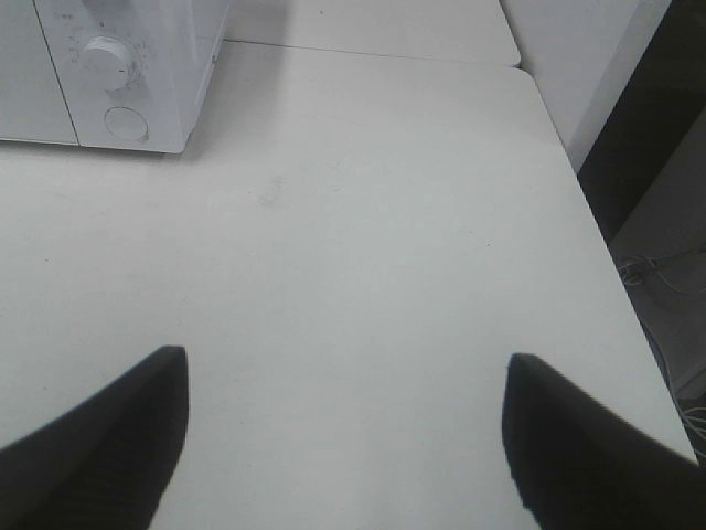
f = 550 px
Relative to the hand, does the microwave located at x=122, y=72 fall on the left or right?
left

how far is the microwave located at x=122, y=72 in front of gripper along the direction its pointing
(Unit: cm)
35.7

